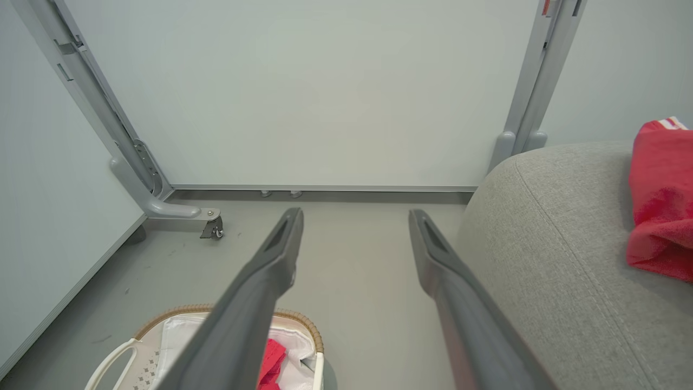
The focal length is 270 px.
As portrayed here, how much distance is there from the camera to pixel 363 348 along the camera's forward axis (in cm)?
48.6

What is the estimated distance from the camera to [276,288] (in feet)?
0.272

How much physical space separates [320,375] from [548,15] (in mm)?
683

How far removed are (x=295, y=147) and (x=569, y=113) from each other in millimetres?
629

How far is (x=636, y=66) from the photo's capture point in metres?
0.479

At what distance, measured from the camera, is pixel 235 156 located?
72.4 cm

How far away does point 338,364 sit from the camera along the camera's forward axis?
0.468 meters

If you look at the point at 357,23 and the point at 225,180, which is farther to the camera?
the point at 225,180

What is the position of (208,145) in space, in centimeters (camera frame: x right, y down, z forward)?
(-37.3, -13.0, 70.8)

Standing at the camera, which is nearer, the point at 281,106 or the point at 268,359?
the point at 268,359

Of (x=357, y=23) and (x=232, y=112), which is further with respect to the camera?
(x=232, y=112)

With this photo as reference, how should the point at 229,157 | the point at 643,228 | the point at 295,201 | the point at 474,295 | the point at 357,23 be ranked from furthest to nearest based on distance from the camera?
the point at 295,201
the point at 229,157
the point at 357,23
the point at 643,228
the point at 474,295

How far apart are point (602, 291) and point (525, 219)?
102 mm

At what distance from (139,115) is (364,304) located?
2.404 feet

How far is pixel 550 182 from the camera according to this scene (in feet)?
0.974

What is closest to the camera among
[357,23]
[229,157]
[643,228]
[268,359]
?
[643,228]

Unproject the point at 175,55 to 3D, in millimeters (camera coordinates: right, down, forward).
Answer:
(-375, -303, 567)

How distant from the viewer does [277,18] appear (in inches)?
19.82

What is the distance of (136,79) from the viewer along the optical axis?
2.006 feet

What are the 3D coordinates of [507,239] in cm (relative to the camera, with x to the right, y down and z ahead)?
(18.5, 5.2, 30.3)

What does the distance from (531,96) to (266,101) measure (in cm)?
58.1

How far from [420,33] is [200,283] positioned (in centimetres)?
72.3

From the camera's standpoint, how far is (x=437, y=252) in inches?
3.36
